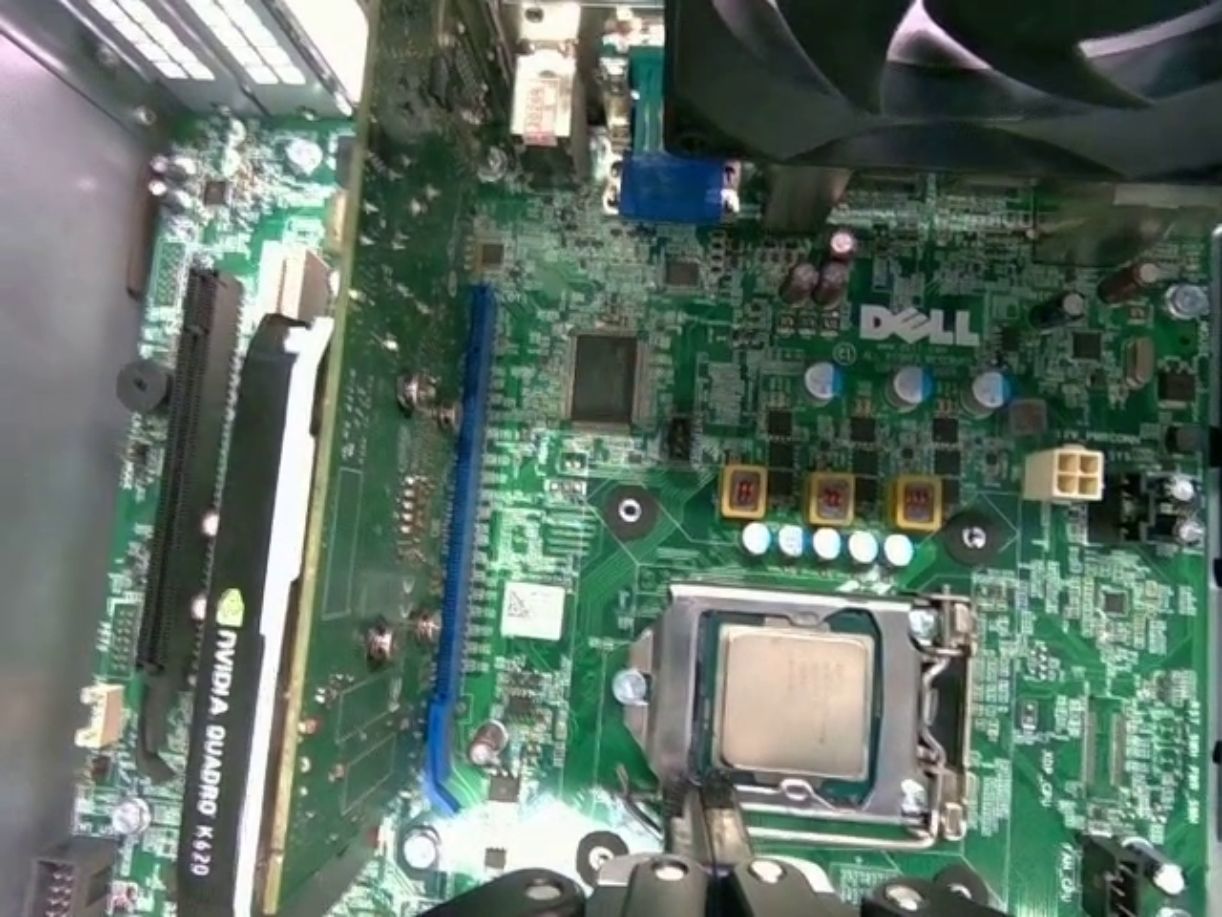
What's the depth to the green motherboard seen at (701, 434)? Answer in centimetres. Estimated at 16.9 centimetres.
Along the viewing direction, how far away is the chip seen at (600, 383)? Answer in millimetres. Roughly 170 millimetres from the viewpoint.
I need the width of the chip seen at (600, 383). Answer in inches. The chip seen at (600, 383): about 0.6 inches.
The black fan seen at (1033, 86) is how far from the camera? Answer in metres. I'd estimate 0.110 metres.
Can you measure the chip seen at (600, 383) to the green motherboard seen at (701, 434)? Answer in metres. It comes to 0.025 metres.
